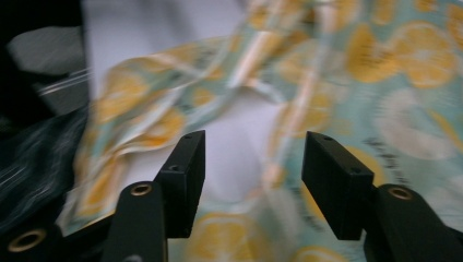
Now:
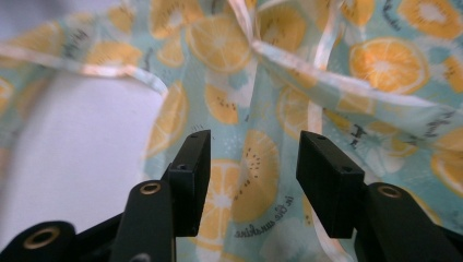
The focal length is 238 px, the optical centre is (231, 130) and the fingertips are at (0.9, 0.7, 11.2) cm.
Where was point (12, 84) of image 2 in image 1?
[150, 85]
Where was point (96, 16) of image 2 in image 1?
[223, 40]
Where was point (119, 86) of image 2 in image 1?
[239, 98]
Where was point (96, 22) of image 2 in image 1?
[222, 41]
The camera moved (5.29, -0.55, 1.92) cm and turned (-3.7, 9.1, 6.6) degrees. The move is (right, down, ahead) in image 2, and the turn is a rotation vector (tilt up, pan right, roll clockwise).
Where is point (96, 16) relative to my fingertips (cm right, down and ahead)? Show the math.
In image 1: (223, 40)
Lens distortion: small
Corrected for the turn = (223, 40) rotated by (3.7, -9.1, -6.6) degrees = (172, 24)
Shift in x = 172 - 96 = 76 px
Pixels from centre = 172 - 231 = -59 px
Depth = (focal length · move right - pixels from centre · move ahead) / shift = (238 · 5.29 - (-59) · 1.92) / 76 = (1259.02 - (-113.28)) / 76 = 1372.3 / 76 = 18.1 cm
Right of the camera = (x - centre x) · depth / focal length = (96 - 231) · 18.1 / 238 = -10.3 cm
Down from the camera = (y - centre y) · depth / focal length = (16 - 130) · 18.1 / 238 = -8.7 cm
From the fingertips = (right, down, depth) - fingertips = (-10.3, -8.7, 18.1) - (0.9, 0.7, 11.2) = (-11.2, -9.4, 6.9) cm
Between the fingers? no
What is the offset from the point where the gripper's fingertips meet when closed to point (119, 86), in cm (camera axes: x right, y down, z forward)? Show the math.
In image 1: (239, 98)
Lens distortion: small
Corrected for the turn = (239, 98) rotated by (3.7, -9.1, -6.6) degrees = (196, 83)
Shift in x = 196 - 119 = 77 px
Pixels from centre = 196 - 231 = -35 px
Depth = (focal length · move right - pixels from centre · move ahead) / shift = (238 · 5.29 - (-35) · 1.92) / 77 = (1259.02 - (-67.2)) / 77 = 1326.22 / 77 = 17.2 cm
Right of the camera = (x - centre x) · depth / focal length = (119 - 231) · 17.2 / 238 = -8.1 cm
Down from the camera = (y - centre y) · depth / focal length = (86 - 130) · 17.2 / 238 = -3.2 cm
From the fingertips = (right, down, depth) - fingertips = (-8.1, -3.2, 17.2) - (0.9, 0.7, 11.2) = (-9.0, -3.9, 6.0) cm
Between the fingers? no
